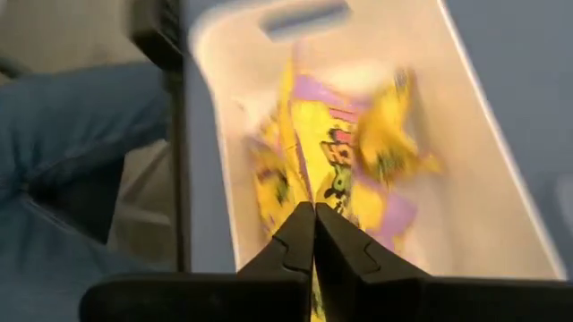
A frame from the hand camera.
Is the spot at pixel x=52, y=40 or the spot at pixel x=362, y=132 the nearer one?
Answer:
Closer: the spot at pixel x=362, y=132
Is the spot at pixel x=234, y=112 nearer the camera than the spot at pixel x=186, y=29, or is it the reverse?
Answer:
Going with the spot at pixel x=234, y=112.
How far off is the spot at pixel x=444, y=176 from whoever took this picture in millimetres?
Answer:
The spot at pixel x=444, y=176 sits about 177 mm away.
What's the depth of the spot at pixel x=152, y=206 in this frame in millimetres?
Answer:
Depth: 1018 mm.
